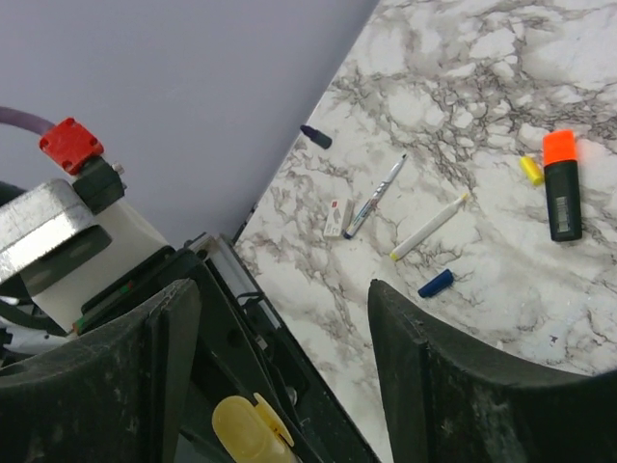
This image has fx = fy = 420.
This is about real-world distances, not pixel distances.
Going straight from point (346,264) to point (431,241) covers 12.6 centimetres.
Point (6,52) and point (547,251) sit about 68.0 centimetres from each other.
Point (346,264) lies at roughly 56.2 centimetres from the camera.
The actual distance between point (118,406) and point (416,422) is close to 6.1 centimetres.
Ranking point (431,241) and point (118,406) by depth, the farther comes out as point (431,241).
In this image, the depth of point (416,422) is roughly 8.8 centimetres.
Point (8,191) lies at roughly 21.5 centimetres from the camera.
